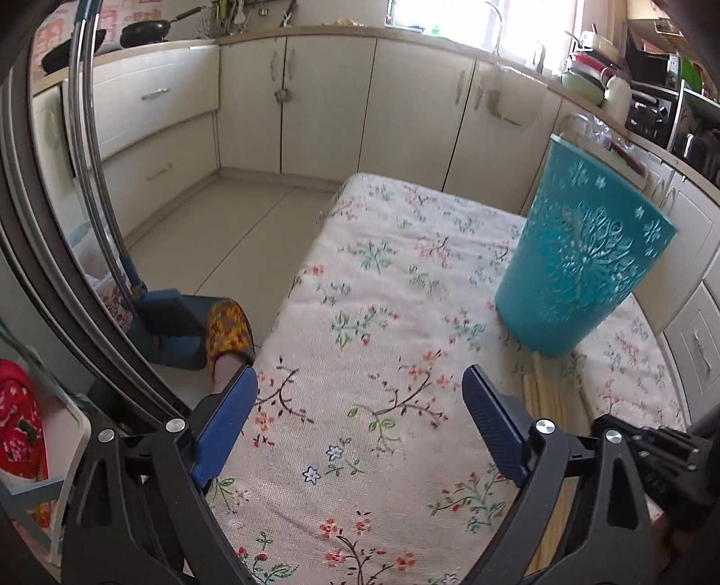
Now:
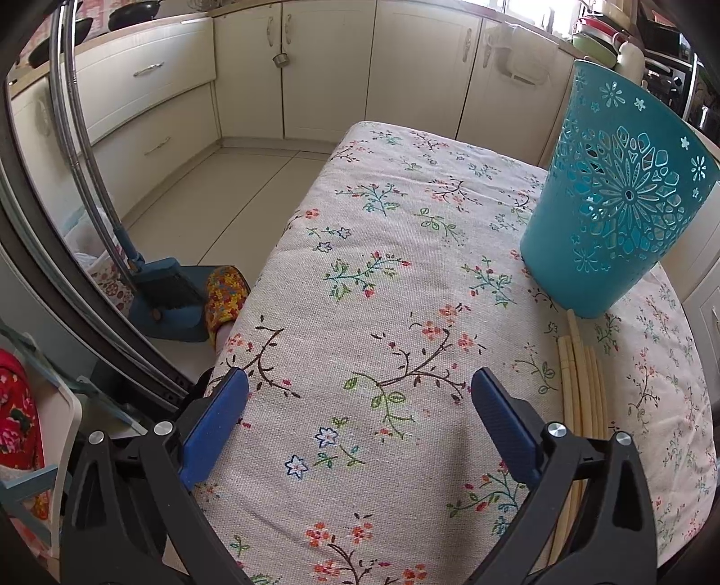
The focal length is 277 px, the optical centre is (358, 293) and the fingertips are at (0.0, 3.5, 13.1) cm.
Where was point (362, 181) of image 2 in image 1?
[360, 239]
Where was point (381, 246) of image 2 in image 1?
[376, 301]
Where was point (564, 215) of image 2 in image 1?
[531, 274]
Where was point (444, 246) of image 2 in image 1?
[428, 301]
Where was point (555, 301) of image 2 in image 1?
[522, 345]
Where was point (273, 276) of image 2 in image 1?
[288, 325]
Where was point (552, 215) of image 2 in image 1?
[521, 274]
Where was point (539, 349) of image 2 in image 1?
[506, 385]
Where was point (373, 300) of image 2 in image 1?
[369, 347]
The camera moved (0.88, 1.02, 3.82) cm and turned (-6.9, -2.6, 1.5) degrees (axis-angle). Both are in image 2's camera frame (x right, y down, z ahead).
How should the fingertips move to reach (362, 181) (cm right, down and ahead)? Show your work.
Match in image 1: (360, 239)
Lens distortion: too large to triangulate
Depth by eye: about 22.5 cm
Right of the camera: about 0.4 cm
Down from the camera: about -9.7 cm
From the fingertips = (right, down, depth) - fingertips = (0.4, -9.7, 22.5) - (0.0, 3.5, 13.1) = (0.4, -13.2, 9.4) cm
Is that point where the fingertips would close? no
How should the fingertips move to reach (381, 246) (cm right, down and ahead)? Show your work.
Match in image 1: (376, 301)
Lens distortion: small
Without the rotation = (376, 301) rotated by (6.9, 2.6, -1.5) degrees = (389, 267)
Shift in y = 267 - 246 = 21 px
Pixels from centre = 267 - 293 = -26 px
Depth = (focal length * move down - pixels from centre * move ahead) / shift = (277 * 1.02 - (-26) * 3.82) / 21 = (282.54 - (-99.32)) / 21 = 381.86 / 21 = 18.2 cm
Right of the camera = (x - centre x) * depth / focal length = (381 - 358) * 18.2 / 277 = 1.5 cm
Down from the camera = (y - centre y) * depth / focal length = (246 - 293) * 18.2 / 277 = -3.1 cm
From the fingertips = (right, down, depth) - fingertips = (1.5, -3.1, 18.2) - (0.0, 3.5, 13.1) = (1.5, -6.6, 5.1) cm
Is that point where the fingertips would close? no
